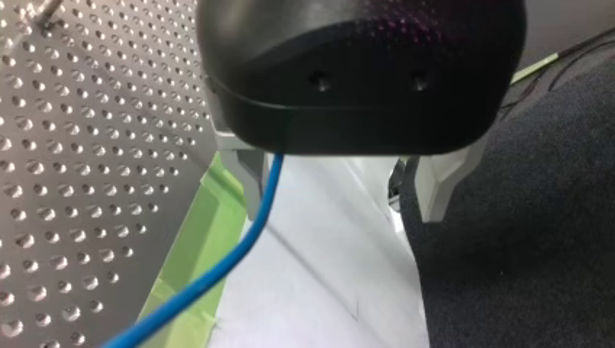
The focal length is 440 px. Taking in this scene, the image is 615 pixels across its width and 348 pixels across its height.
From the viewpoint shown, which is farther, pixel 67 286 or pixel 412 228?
pixel 412 228

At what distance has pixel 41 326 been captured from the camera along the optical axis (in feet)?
0.71

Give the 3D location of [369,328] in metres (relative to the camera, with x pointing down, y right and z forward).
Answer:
(0.150, 0.060, 0.469)

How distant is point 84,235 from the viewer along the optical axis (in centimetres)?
25.6

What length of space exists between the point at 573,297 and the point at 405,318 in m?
0.20

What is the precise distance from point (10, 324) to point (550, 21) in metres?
1.21

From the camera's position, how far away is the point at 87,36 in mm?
322

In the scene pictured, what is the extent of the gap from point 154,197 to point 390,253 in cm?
39.1

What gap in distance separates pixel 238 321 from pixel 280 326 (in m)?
0.05

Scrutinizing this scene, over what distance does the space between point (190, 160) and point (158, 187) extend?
0.148 feet

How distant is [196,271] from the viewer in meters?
0.31

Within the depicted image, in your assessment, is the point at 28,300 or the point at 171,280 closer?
the point at 28,300

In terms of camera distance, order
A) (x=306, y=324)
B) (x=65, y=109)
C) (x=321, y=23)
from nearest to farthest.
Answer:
(x=321, y=23) < (x=65, y=109) < (x=306, y=324)

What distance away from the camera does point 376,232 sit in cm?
61.0

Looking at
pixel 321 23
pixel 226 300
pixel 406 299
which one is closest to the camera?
pixel 321 23

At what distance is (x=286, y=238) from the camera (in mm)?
415

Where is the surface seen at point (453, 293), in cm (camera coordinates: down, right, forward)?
(14.8, 19.7, 61.8)

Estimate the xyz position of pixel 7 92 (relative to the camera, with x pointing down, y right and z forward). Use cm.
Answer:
(-5.6, -17.6, 25.5)

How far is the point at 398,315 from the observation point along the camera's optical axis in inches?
21.35

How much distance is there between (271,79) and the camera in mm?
80

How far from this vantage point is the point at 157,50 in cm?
38.0

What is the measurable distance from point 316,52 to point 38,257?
0.720 feet

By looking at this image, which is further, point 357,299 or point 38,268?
point 357,299
